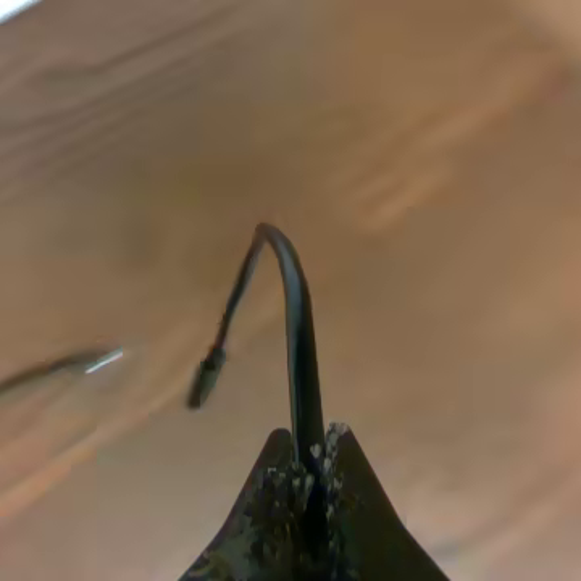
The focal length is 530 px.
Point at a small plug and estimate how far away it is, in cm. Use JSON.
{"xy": [204, 380], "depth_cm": 38.4}
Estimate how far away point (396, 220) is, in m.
0.429
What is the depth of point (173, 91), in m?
0.445
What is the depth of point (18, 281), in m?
0.393
